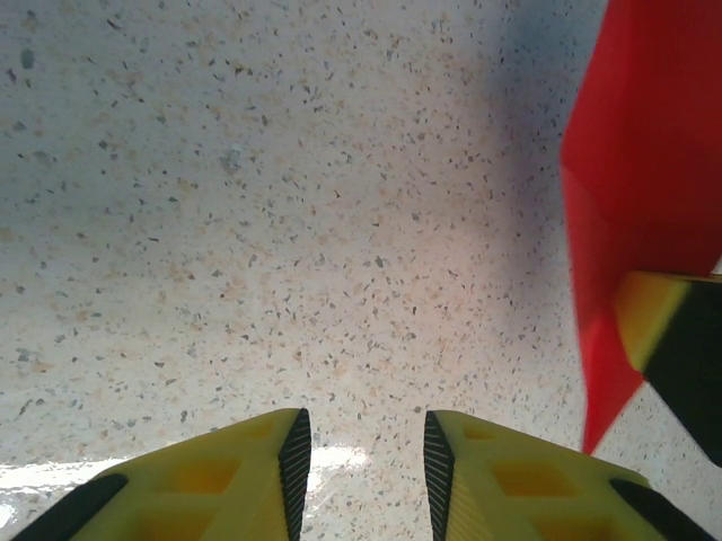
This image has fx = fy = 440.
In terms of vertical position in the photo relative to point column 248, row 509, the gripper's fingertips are further up.
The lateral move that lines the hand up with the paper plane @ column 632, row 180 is 9.6 cm right.
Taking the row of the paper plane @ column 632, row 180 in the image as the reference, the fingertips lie below it.
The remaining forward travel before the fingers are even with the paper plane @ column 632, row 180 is 9.0 cm.
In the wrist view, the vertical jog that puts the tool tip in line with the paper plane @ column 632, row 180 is 3.0 cm up.
